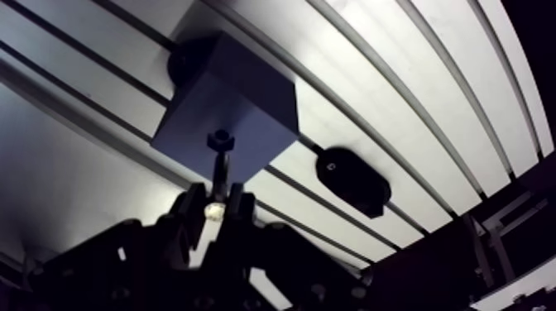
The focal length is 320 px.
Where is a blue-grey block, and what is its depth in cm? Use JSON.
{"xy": [234, 96], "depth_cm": 18.4}
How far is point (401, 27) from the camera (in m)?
0.216
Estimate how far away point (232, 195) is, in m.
0.156
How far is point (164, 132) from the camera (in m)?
0.201
